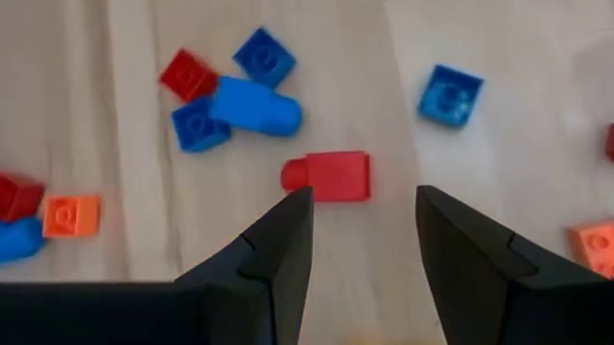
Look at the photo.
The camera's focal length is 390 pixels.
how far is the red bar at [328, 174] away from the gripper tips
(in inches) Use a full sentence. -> The gap between the jaw tips and the red bar at [328, 174] is about 5.2 inches.
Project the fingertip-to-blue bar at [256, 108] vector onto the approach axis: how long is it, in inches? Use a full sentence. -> The gripper's remaining advance to be level with the blue bar at [256, 108] is 6.0 inches.
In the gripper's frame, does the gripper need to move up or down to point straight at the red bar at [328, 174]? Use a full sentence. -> To aim directly at the red bar at [328, 174], the end effector must shift, in its own frame, down.
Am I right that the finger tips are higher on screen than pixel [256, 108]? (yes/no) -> No.
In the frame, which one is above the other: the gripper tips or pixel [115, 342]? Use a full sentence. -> In the frame, the gripper tips are above pixel [115, 342].
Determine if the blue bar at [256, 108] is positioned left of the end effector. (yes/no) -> yes
